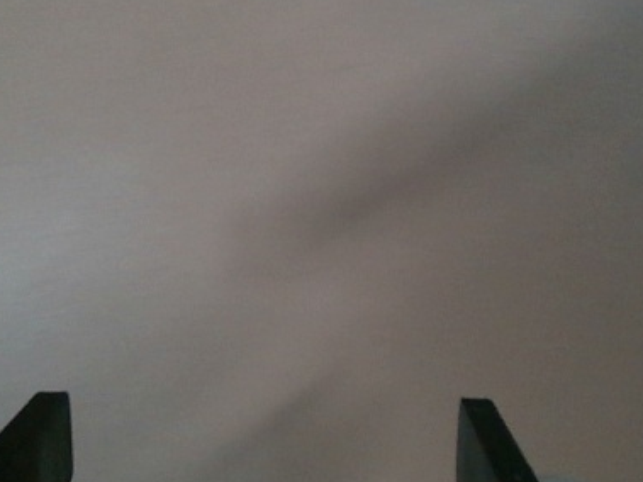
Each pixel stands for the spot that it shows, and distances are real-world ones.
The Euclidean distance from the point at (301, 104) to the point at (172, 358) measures 0.115m.
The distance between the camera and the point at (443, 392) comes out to 0.274m.
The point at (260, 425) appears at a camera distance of 0.276m.
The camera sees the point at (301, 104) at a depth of 0.249m.
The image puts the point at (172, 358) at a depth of 0.270m.
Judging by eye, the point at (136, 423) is 0.275m from the camera.
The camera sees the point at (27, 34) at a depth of 0.243m.
